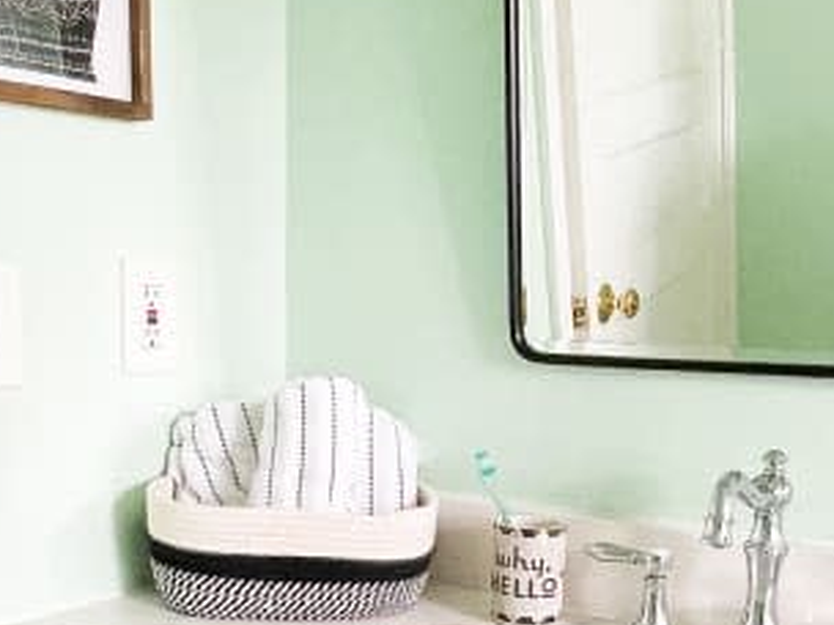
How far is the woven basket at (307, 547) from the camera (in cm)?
113.9
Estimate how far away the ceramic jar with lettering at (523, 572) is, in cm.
115.1
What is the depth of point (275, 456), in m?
1.195
